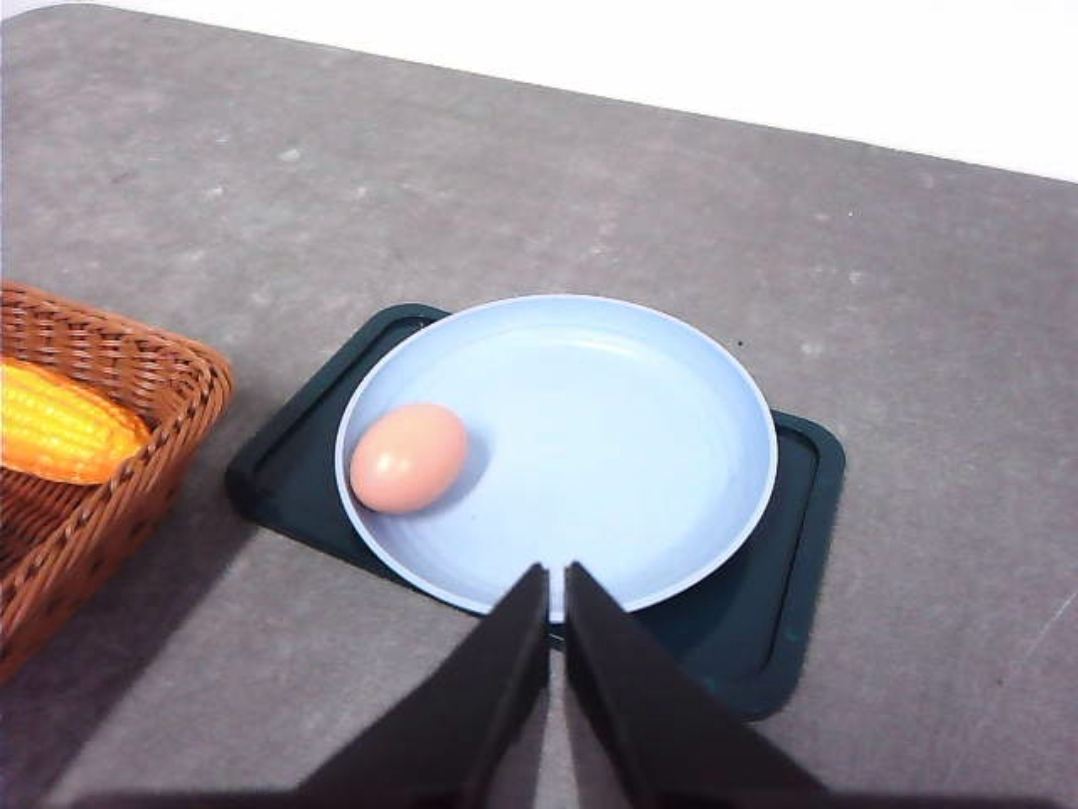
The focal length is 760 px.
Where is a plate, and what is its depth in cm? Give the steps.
Position in the image: (624, 450)
Opposite edges: (335, 458), (775, 448)
Size in pixels = √((775 − 335)² + (458 − 448)²) = 440 px
True size ≈ 19.4 cm
Distance from the camera = focal length × true size / size in pixels = 760 × 19.4 / 440 = 33.5 cm
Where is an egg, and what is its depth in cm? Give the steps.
Position in the image: (410, 455)
Opposite edges: (363, 503), (453, 412)
Size in pixels = √((453 − 363)² + (503 − 412)²) = 128 px
True size ≈ 5.6 cm
Distance from the camera = focal length × true size / size in pixels = 760 × 5.6 / 128 = 33.2 cm
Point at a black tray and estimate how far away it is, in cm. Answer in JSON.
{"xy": [735, 631], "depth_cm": 31.1}
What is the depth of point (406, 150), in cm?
60.5
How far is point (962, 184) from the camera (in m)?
0.59
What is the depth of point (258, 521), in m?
0.35
